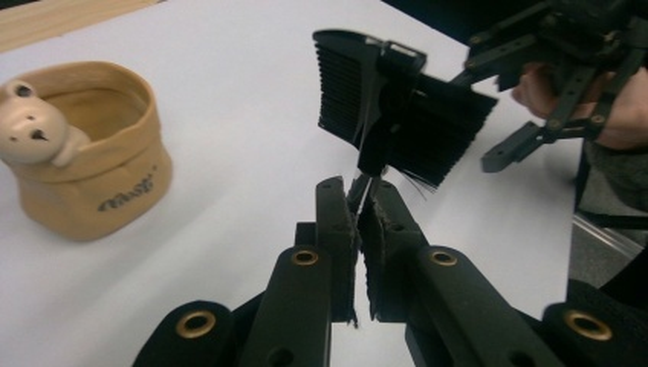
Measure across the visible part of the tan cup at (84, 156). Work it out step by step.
Actual size ≈ 10.2 cm
Opposite edges: (61, 65), (105, 235)
Size in pixels = √((105 - 61)² + (235 - 65)²) = 176 px
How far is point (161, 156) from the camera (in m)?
0.21
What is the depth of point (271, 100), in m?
0.33
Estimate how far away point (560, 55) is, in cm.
22.9
